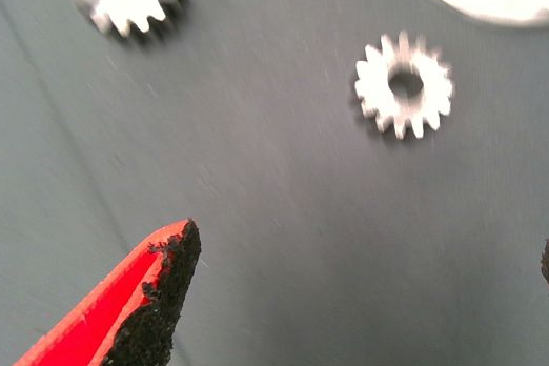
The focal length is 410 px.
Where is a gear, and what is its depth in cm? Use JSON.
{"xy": [389, 108], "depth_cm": 16.5}
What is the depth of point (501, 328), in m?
0.180
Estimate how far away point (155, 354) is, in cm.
7.6
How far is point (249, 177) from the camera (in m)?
0.179
